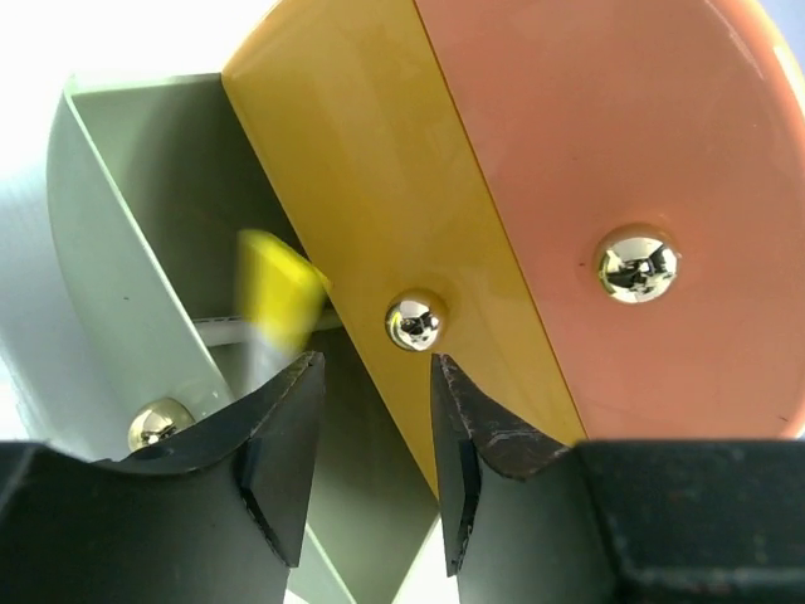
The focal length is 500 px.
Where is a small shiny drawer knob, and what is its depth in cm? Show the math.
Position in the image: (638, 267)
Edge pixels: (638, 237), (638, 302)
Apparent size = 302 − 237 = 65 px
True size ≈ 1.8 cm
Depth = focal length × true size / apparent size = 500 × 1.8 / 65 = 13.8 cm
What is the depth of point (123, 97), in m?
0.15
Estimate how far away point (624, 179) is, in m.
0.14
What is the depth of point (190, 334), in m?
0.15
